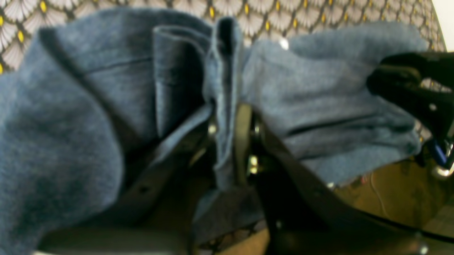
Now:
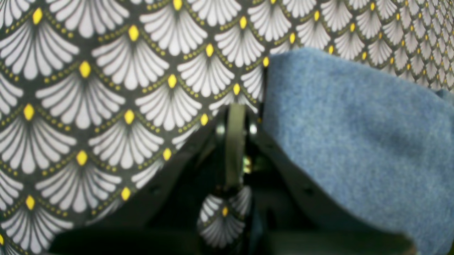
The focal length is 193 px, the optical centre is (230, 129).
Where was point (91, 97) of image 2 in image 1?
out of view
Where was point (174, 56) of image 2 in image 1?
out of view
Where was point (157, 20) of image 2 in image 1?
out of view
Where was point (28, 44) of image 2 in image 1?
out of view
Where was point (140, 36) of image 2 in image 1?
out of view
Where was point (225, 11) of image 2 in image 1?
out of view
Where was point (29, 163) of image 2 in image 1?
out of view
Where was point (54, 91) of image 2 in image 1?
out of view
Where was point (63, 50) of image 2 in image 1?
out of view
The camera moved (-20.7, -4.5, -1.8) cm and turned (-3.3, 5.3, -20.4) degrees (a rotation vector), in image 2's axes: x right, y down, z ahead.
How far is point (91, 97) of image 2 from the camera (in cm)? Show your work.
Same point in image 1: out of view, so can't triangulate
Estimated depth: about 9.2 cm
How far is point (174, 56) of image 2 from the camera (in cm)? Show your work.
Same point in image 1: out of view, so can't triangulate
Estimated depth: about 10.5 cm
